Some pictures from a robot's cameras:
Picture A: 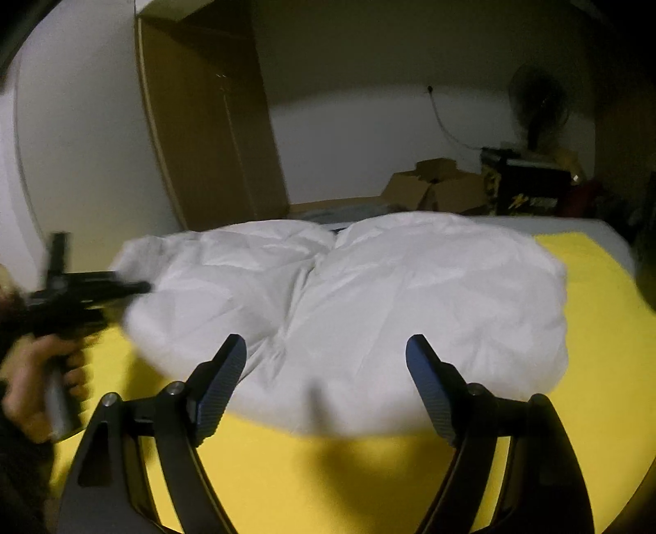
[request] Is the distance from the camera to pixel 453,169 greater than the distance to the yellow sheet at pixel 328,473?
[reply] Yes.
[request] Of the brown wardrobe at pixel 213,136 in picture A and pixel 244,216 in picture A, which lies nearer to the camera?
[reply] The brown wardrobe at pixel 213,136 in picture A is nearer the lens.
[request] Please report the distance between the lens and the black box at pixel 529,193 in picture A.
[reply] About 105.3 cm from the camera.
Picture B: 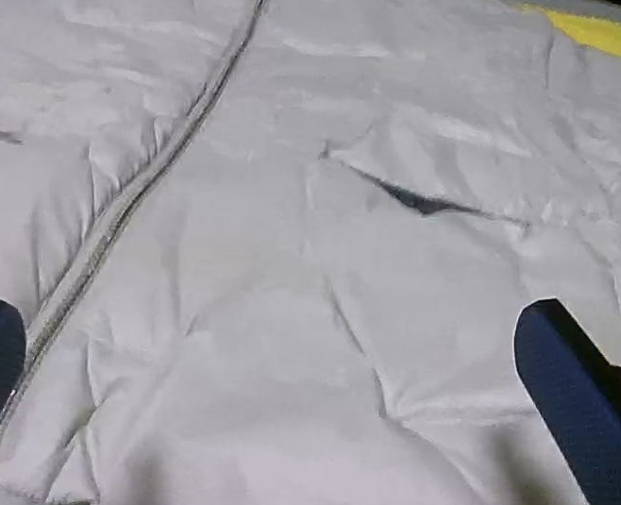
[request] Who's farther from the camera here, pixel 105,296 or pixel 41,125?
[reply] Pixel 41,125 is deeper.
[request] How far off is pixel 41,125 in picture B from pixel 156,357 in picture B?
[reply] Just about 19.4 cm.
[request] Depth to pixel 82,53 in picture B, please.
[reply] 40.0 cm, roughly.
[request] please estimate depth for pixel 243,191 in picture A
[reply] I'd estimate 122.4 cm.
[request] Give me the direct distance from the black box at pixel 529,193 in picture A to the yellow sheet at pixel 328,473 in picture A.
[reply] My estimate is 161.6 cm.
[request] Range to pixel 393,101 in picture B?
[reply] 35.8 cm or so.
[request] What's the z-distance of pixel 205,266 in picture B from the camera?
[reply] The camera is 24.3 cm from pixel 205,266 in picture B.
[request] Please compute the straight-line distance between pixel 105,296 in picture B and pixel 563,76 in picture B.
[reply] That's roughly 38.7 cm.
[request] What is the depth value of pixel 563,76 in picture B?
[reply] Roughly 42.8 cm from the viewpoint.
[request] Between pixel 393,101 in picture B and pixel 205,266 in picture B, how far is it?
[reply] Somewhere around 18.2 cm.
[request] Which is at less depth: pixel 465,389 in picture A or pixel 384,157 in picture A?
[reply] It looks like pixel 465,389 in picture A is nearer.
